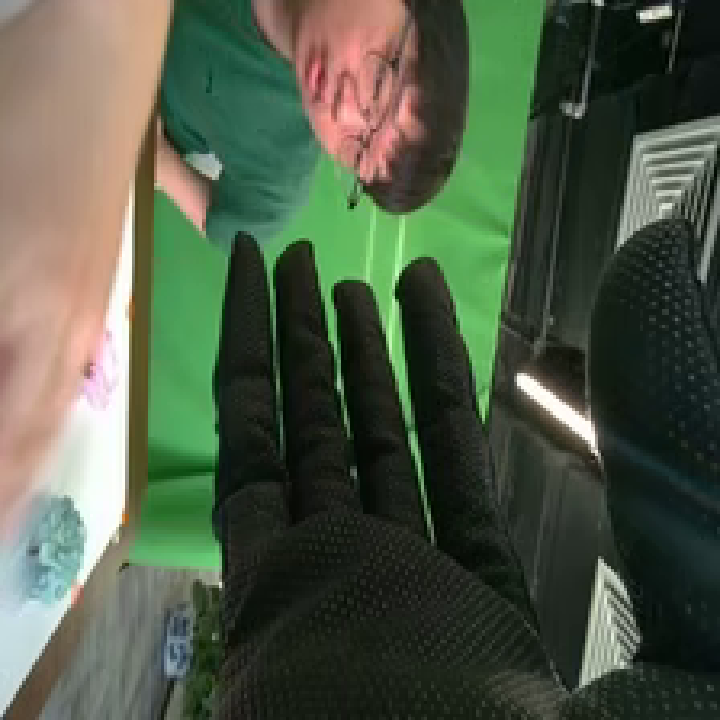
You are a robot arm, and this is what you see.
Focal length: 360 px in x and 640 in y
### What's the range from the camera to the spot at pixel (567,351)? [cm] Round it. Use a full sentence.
Seen from the camera, the spot at pixel (567,351) lies at a depth of 261 centimetres.

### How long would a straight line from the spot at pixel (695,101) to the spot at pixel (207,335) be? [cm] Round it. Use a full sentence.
The spot at pixel (207,335) lies at a distance from the spot at pixel (695,101) of about 254 centimetres.

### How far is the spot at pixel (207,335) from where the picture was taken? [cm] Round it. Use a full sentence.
Along the camera's viewing axis, the spot at pixel (207,335) is 139 centimetres out.

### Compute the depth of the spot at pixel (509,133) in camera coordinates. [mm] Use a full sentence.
From the lens, the spot at pixel (509,133) is about 1486 millimetres away.

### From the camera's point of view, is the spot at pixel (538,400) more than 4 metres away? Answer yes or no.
No.

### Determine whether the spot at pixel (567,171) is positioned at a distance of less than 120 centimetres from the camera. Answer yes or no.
No.

